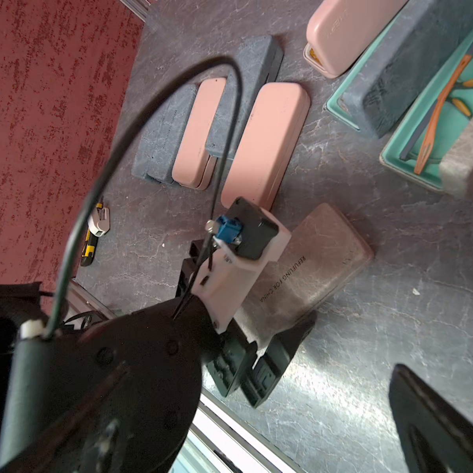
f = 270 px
the case at (320, 254) depth along approach from the fingertips	164 mm
the case at (320, 254) left-right relation to gripper	right
